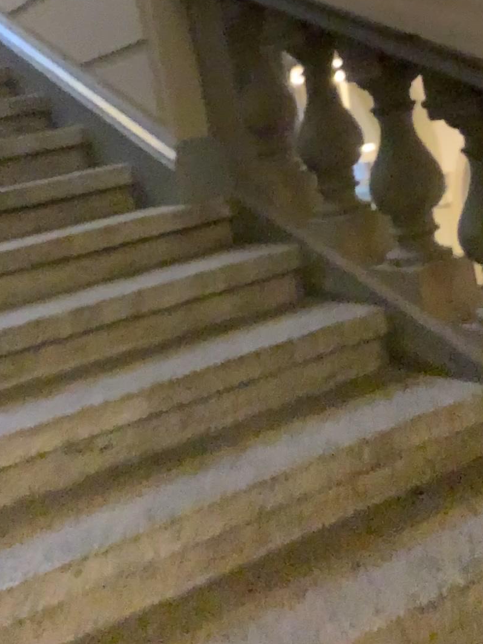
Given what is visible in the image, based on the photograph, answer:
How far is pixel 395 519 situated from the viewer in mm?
1960

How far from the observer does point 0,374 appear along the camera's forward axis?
2.24 m

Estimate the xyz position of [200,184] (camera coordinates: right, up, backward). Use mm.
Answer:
(-122, 415, -2915)

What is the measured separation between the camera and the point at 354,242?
99.2 inches

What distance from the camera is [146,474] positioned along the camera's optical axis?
2.04 m

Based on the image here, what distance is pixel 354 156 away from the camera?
8.27 feet

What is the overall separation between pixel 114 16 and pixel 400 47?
133 centimetres

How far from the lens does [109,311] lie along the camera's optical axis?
2426mm

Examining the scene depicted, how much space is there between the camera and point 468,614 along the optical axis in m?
1.70

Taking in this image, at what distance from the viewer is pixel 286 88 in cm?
263

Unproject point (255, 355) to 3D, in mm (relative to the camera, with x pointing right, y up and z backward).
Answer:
(31, -77, -2246)

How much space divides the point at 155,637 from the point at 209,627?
0.09 meters

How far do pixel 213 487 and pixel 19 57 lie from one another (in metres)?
2.37

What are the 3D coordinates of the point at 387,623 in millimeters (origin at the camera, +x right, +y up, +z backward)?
(228, -474, -1613)

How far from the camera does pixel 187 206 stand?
2.90 meters
